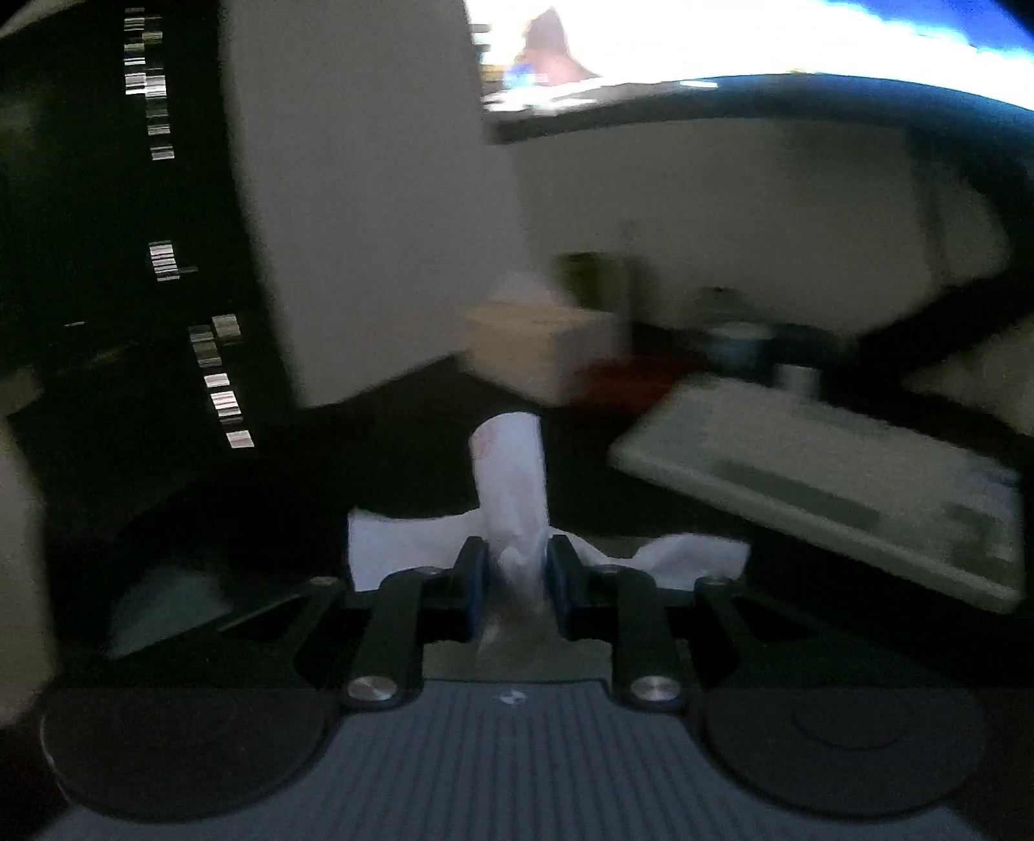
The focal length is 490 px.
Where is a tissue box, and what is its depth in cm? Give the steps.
Pixel: (533, 351)
Endpoints: (540, 403), (545, 305)
Apparent span = sqrt((545 - 540)**2 + (403 - 305)**2) = 98 px
Physical span ~ 9.9 cm
Depth = focal length * physical span / apparent span = 490 * 9.9 / 98 = 49.5 cm
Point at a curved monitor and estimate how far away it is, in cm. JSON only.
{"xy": [554, 59], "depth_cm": 29.4}
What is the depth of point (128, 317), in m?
0.891
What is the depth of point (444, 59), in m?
0.656
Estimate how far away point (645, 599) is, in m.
0.078
